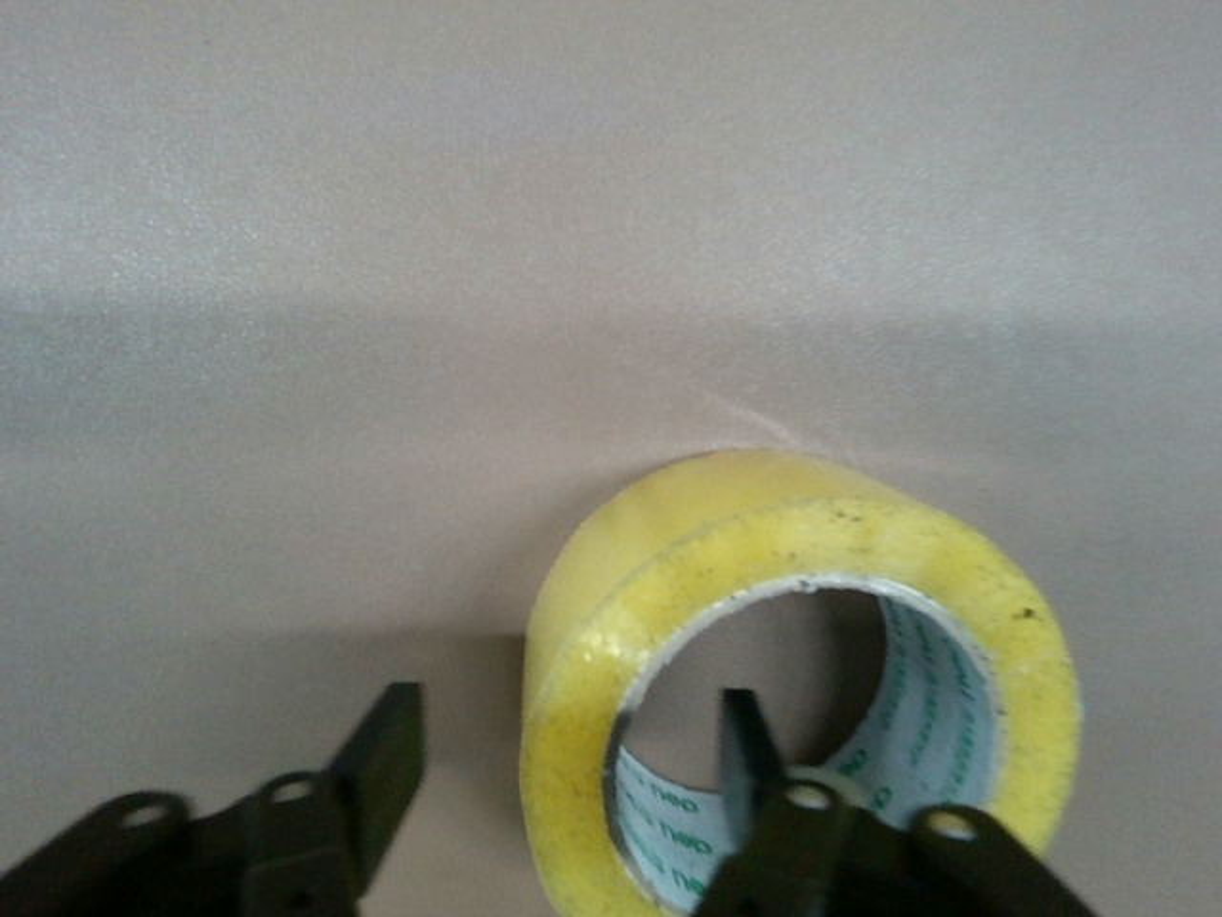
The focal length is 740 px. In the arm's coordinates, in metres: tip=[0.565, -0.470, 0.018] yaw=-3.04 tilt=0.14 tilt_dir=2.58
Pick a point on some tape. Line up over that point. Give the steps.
Tape: at (969, 721)
Going straight down, the gripper lands at: (570, 746)
Gap right in the picture ≈ 0.082 m
Gap up in the picture ≈ 0.010 m
Picture right, in the arm's axes = (cos(yaw), sin(yaw)) = (cos(-3.04), sin(-3.04)) = (-0.995, -0.101)
Picture up, in the arm's axes = (-sin(yaw), cos(yaw)) = (0.101, -0.995)
Move = gap right × picture right + gap up × picture up = 0.082 × (-0.995, -0.101) + 0.010 × (0.101, -0.995) = (-0.081, -0.018) m
Target = tip + move = (0.565, -0.470) + (-0.081, -0.018) = (0.484, -0.488) m
Length of the move = √((-0.081)² + (-0.018)²) = 0.083 m
Lined up before moving (within 0.02 m)? 0.083 ≥ 0.02, so no
